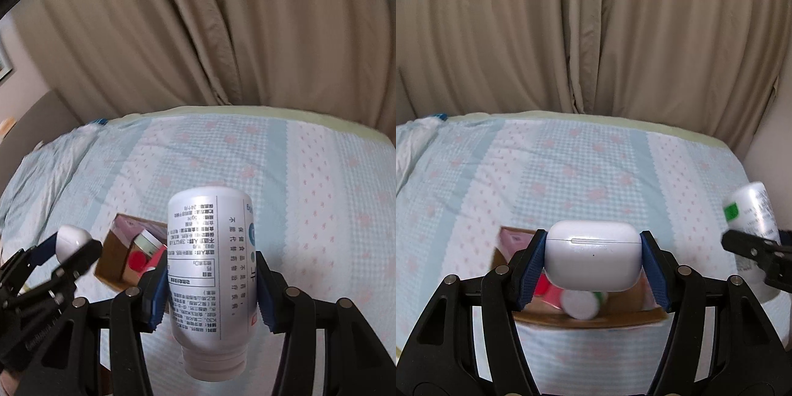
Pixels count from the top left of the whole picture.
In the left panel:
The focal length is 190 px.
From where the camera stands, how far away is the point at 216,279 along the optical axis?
73 millimetres

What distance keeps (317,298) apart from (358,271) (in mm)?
120

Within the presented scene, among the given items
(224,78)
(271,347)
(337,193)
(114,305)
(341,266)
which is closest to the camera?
(114,305)

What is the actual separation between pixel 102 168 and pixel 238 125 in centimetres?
57.0

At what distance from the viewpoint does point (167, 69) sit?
68.4 centimetres

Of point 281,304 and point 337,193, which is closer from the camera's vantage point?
point 281,304

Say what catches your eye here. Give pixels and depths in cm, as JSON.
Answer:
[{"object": "white bottle", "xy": [210, 274], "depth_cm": 7.3}]

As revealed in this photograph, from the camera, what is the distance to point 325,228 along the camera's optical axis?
0.361 metres

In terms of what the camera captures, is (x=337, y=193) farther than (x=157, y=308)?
Yes

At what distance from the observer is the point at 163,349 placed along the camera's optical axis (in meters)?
0.309

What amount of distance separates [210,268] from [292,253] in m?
0.360

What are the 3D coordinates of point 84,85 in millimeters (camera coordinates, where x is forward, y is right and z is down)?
(833, -697, -685)

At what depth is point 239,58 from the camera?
23.30 inches

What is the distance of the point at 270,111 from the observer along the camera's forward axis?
0.620 m

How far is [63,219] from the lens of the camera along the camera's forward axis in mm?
636

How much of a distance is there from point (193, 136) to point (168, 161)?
0.128m

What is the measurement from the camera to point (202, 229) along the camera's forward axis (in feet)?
0.260

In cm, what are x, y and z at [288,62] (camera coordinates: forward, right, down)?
(47.7, 30.5, -48.8)
